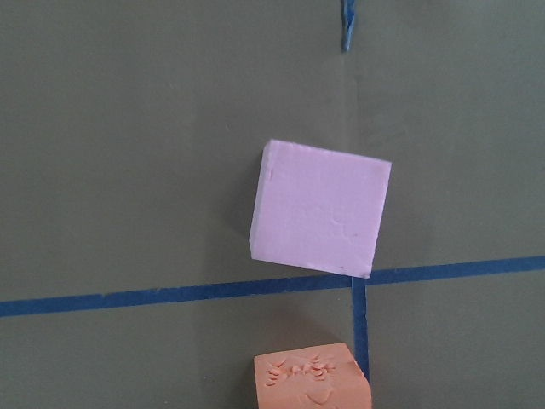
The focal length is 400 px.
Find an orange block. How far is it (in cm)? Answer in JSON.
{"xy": [310, 378], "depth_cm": 21.9}
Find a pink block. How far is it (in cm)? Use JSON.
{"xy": [320, 208], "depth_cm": 19.6}
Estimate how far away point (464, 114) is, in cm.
25.9
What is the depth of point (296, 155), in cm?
19.3
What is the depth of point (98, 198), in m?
0.244
